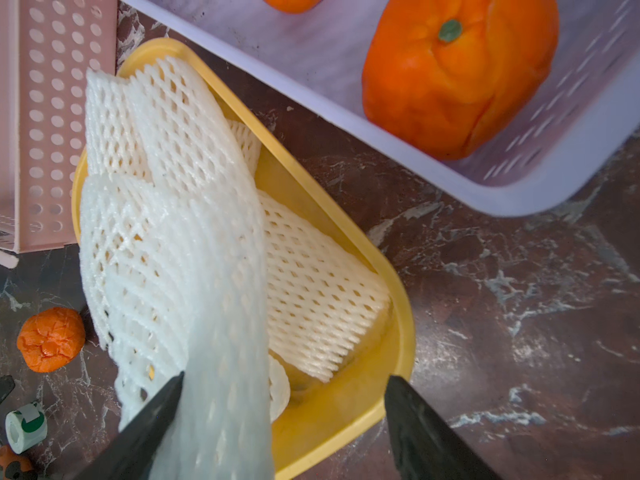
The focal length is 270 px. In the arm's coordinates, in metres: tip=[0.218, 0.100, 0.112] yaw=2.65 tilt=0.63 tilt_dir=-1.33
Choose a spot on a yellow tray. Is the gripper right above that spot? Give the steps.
Yellow tray: at (337, 422)
Going straight down, the gripper lands at: (285, 390)
Error right in the image ≈ 0.006 m
Error up in the image ≈ -0.037 m
Image right, in the arm's axes = (cos(yaw), sin(yaw)) = (cos(2.65), sin(2.65)) = (-0.882, 0.472)
Image up, in the arm's axes = (-sin(yaw), cos(yaw)) = (-0.472, -0.882)
Move = error right * image right + error up * image up = 0.006 * (-0.882, 0.472) + (-0.037) * (-0.472, -0.882) = (0.012, 0.035) m
Target = tip + move = (0.218, 0.100) + (0.012, 0.035) = (0.230, 0.135) m
Distance to move = sqrt(0.012^2 + 0.035^2) = 0.037 m
Lined up (within 0.02 m)? 0.037 >= 0.02, so no
